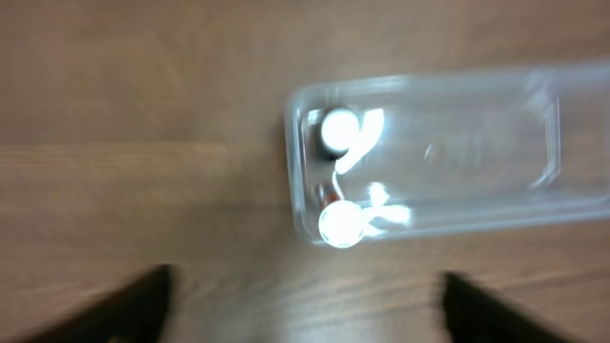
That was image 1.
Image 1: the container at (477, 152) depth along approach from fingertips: 258 millimeters
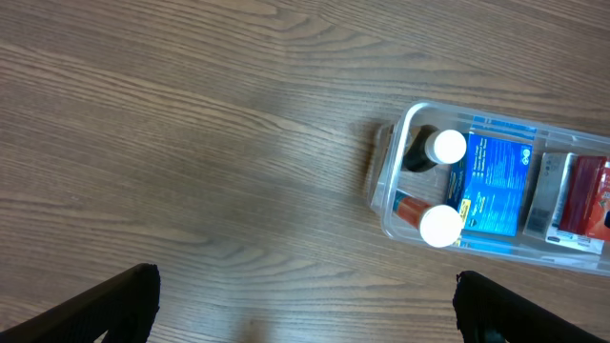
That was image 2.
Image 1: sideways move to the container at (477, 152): Right by 196 millimeters
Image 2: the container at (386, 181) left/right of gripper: Right
